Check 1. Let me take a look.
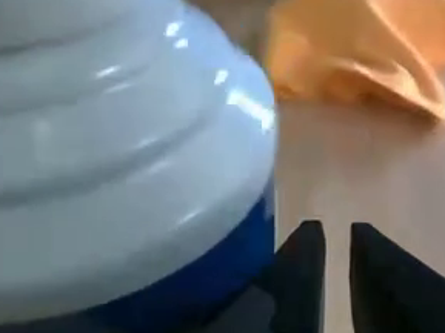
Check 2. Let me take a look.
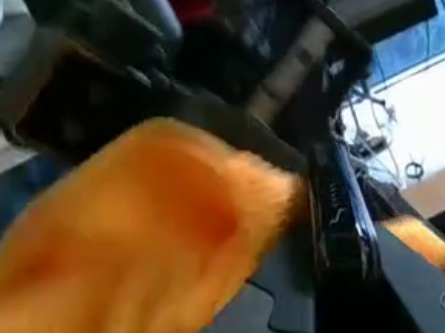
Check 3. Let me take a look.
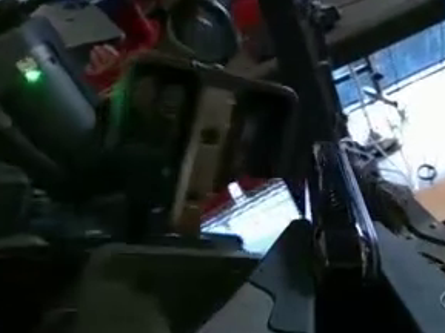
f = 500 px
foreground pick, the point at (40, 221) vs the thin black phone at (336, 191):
thin black phone at (336, 191)
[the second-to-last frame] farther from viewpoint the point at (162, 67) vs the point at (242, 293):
point at (162, 67)
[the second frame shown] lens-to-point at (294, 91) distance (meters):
0.202
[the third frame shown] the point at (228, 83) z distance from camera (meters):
0.162
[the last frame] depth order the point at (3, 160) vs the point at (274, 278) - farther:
point at (3, 160)
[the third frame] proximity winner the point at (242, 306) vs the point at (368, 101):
point at (242, 306)
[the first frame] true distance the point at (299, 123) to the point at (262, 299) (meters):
0.279
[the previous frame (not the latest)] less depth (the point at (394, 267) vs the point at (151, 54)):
point at (394, 267)
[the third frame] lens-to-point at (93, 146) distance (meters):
0.217
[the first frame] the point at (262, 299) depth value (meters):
0.070
